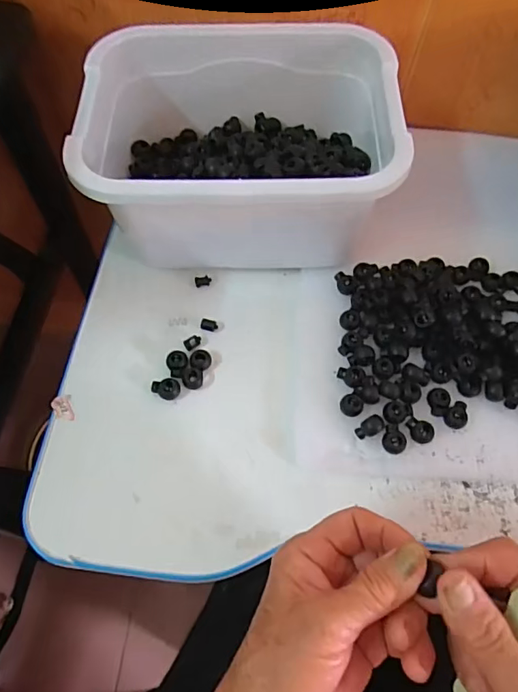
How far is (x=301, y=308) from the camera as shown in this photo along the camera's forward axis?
44.0 centimetres

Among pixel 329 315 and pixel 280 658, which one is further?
pixel 329 315

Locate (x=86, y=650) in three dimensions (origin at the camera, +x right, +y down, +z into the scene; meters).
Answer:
(-0.302, 0.532, 0.883)

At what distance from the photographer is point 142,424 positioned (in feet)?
1.291

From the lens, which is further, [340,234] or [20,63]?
[20,63]

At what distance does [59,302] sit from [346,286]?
370 millimetres

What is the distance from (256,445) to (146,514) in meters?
0.094

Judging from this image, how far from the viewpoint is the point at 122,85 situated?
0.433 metres

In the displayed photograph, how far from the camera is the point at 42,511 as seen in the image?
36.3 cm

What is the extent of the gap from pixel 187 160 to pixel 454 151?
29.9 centimetres

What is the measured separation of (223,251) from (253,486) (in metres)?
0.205

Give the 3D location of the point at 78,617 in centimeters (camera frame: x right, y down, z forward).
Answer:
(-32.3, 48.5, 90.2)

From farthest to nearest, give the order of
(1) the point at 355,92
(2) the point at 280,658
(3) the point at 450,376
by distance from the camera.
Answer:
(1) the point at 355,92 > (3) the point at 450,376 > (2) the point at 280,658

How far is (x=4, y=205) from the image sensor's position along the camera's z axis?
2.874 feet

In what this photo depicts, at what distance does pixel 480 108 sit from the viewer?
54.1cm

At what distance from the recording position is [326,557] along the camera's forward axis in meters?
0.273

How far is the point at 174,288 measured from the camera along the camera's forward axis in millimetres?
456

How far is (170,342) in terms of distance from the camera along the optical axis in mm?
426

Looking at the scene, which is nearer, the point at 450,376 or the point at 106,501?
the point at 106,501

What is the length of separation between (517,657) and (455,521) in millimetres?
156

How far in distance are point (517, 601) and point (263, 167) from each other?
0.343 m

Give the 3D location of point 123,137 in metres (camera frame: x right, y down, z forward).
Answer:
(-0.121, -0.186, 0.451)

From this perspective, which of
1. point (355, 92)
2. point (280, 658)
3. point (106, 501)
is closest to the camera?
point (280, 658)
